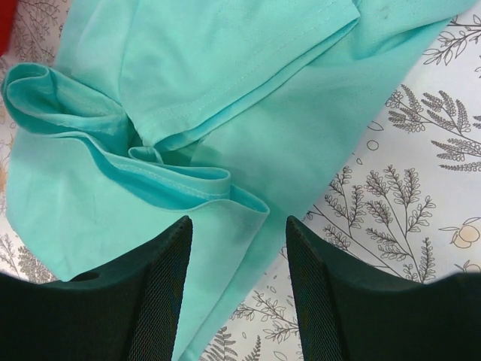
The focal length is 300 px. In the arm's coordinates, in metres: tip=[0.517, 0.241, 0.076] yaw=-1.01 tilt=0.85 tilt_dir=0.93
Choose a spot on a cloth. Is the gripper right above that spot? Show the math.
Cloth: pixel (89, 174)
Going straight down, the gripper lands at: (253, 214)
Error right in the picture: about -0.144 m
Error up in the picture: about 0.019 m
Picture right, in the arm's axes = (cos(yaw), sin(yaw)) = (cos(-1.01), sin(-1.01)) = (0.532, -0.847)
Picture up, in the arm's axes = (-sin(yaw), cos(yaw)) = (0.847, 0.532)
Move = error right * picture right + error up * picture up = -0.144 * (0.532, -0.847) + 0.019 * (0.847, 0.532) = (-0.061, 0.132) m
Goal = tip + move = (0.517, 0.241) + (-0.061, 0.132) = (0.456, 0.373) m
Distance to move = sqrt((-0.061)^2 + 0.132^2) = 0.145 m
Lined up (within 0.02 m)? 0.145 >= 0.02, so no
